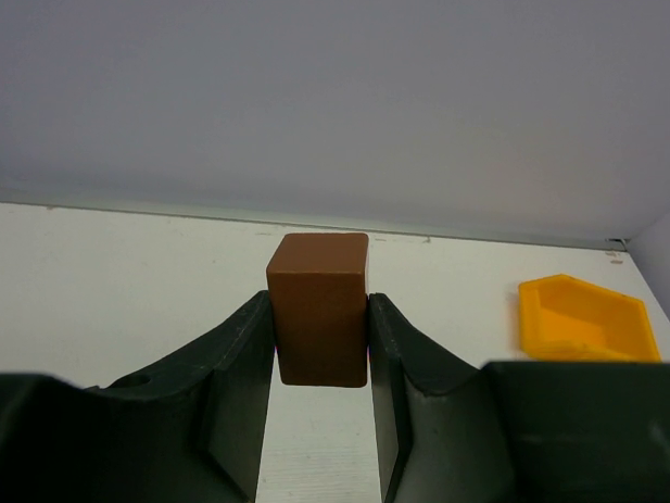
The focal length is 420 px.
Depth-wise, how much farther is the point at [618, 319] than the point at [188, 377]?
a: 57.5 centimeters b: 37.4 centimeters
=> a
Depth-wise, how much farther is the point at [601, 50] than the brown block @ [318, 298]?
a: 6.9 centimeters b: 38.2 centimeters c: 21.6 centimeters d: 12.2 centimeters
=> b
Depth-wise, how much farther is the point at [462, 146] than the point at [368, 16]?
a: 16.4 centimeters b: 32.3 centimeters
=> a
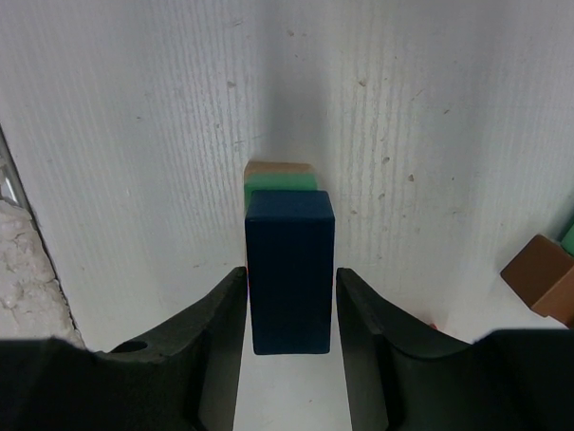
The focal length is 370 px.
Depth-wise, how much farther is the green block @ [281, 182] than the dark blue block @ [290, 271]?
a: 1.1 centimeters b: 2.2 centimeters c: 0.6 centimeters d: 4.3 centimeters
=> b
